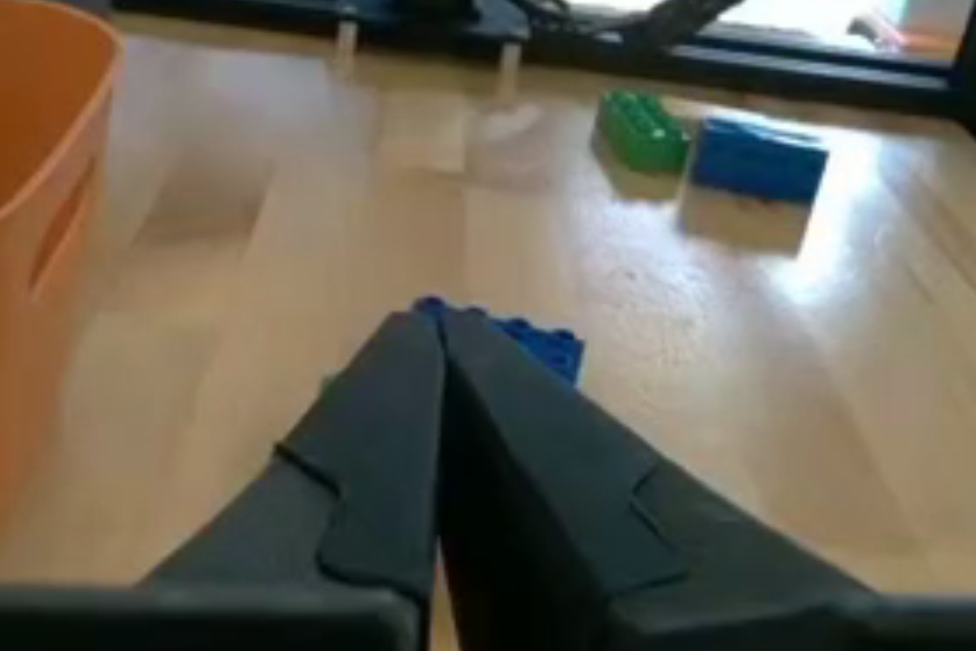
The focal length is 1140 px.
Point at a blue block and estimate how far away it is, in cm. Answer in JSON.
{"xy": [760, 159], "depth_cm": 58.9}
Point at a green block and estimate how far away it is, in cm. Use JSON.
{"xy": [645, 134], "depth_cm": 61.3}
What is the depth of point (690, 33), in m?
0.740
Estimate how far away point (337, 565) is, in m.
0.061
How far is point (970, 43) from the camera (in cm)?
72.4
